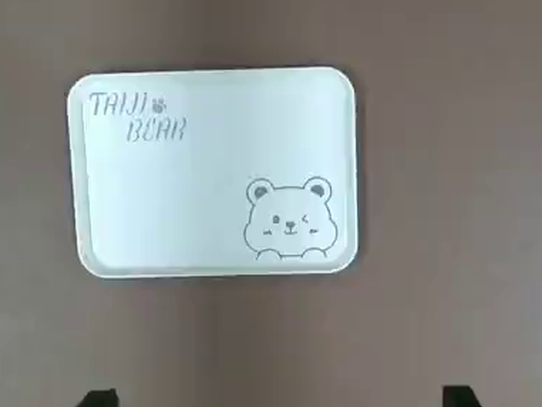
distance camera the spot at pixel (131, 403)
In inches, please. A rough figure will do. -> 26 inches
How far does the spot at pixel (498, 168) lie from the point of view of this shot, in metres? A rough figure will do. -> 0.58 metres
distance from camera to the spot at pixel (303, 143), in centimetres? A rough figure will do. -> 60 centimetres
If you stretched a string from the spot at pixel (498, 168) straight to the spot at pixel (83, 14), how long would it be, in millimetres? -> 479 millimetres
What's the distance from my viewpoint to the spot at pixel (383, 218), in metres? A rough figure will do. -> 0.60 metres
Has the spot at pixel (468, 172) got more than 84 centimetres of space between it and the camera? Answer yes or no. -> no
